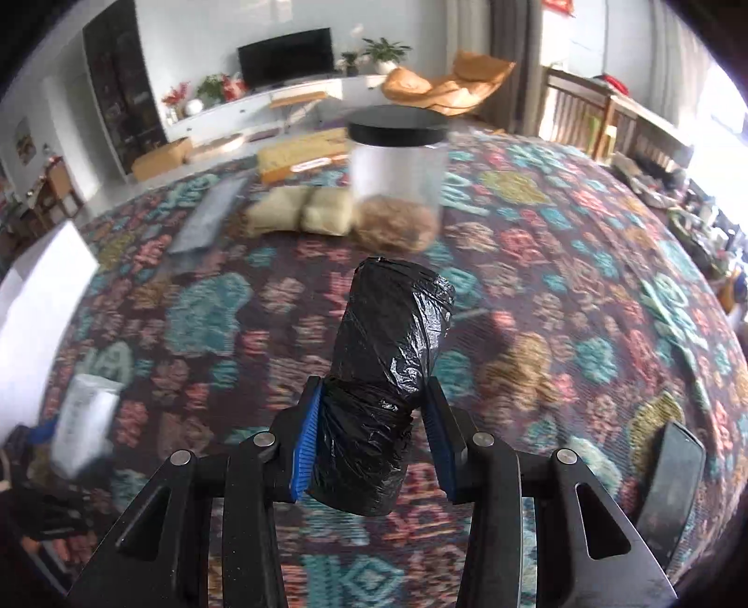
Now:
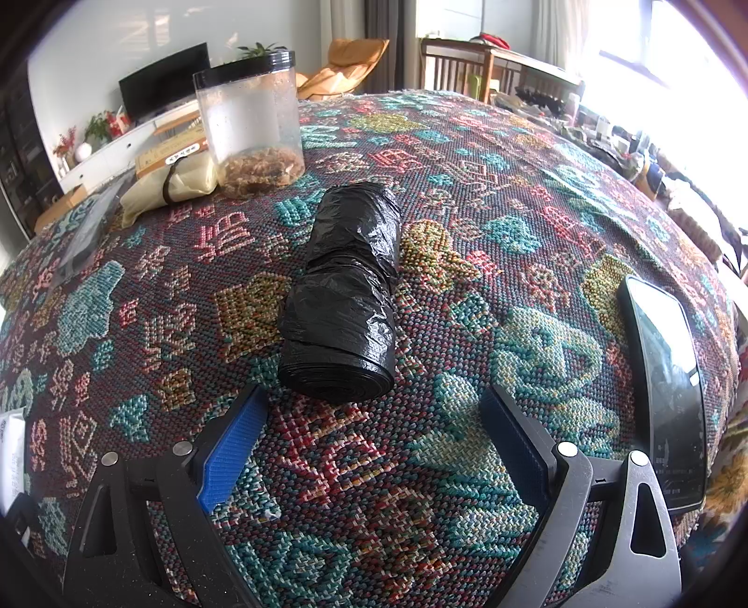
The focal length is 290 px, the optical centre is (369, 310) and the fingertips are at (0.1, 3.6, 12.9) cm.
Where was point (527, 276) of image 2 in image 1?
[593, 406]
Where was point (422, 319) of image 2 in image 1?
[505, 430]
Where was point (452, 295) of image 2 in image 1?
[533, 415]
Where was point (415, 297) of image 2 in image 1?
[507, 411]
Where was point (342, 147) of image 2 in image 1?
[473, 213]
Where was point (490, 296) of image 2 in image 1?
[559, 422]
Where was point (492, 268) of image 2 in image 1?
[570, 395]
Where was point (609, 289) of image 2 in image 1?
[652, 428]
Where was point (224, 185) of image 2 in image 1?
[359, 232]
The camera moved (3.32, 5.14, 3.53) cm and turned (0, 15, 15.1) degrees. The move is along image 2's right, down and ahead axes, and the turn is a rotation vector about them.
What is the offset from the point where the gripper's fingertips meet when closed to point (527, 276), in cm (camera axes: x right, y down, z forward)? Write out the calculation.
In image 1: (593, 406)
Lens distortion: too large to triangulate
Estimated depth ≈ 15.7 cm
Right of the camera ≈ 9.6 cm
Down from the camera ≈ -2.1 cm
From the fingertips = (right, down, depth) - fingertips = (9.6, -2.1, 15.7) - (0.1, 3.6, 12.9) = (9.5, -5.7, 2.8) cm
Between the fingers? no
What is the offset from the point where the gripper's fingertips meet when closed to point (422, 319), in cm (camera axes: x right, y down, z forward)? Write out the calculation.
In image 1: (505, 430)
Lens distortion: too large to triangulate
Estimated depth ≈ 13.7 cm
Right of the camera = (x - centre x) · depth / focal length = (422 - 369) · 13.7 / 290 = 2.5 cm
Down from the camera = (y - centre y) · depth / focal length = (319 - 310) · 13.7 / 290 = 0.4 cm
From the fingertips = (right, down, depth) - fingertips = (2.5, 0.4, 13.7) - (0.1, 3.6, 12.9) = (2.4, -3.2, 0.8) cm
Between the fingers? no
